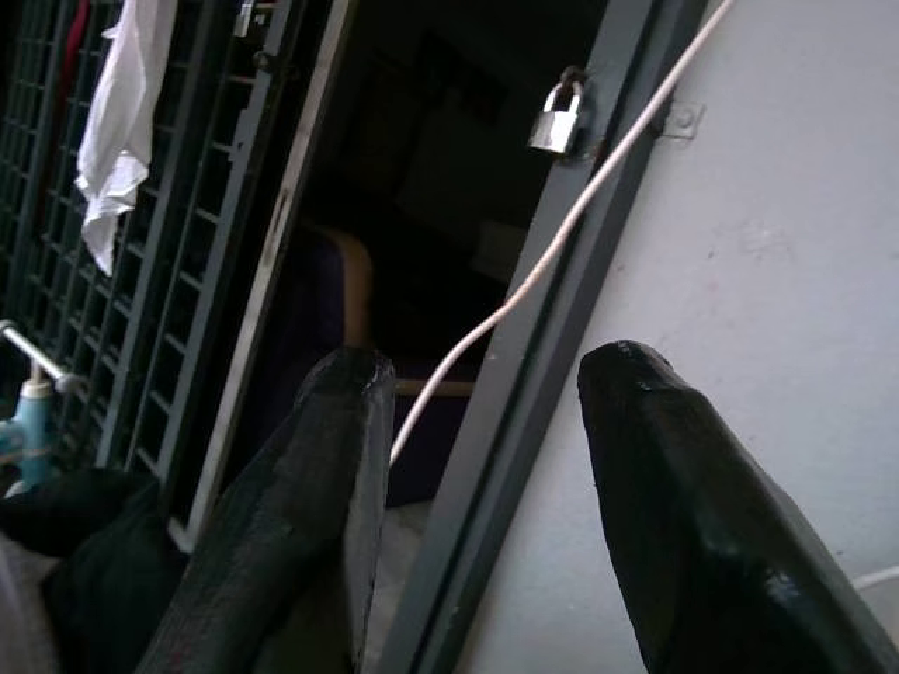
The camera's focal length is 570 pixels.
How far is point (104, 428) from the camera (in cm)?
126.2
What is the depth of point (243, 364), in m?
1.293
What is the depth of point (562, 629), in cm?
66.9
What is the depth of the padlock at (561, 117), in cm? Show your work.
Physical size ≈ 3.8 cm
Opposite edges: (543, 111), (576, 122)
Size in pixels = √((576 − 543)² + (122 − 111)²) = 35 px
Depth = focal length × physical size / size in pixels = 570 × 3.8 / 35 = 61.9 cm
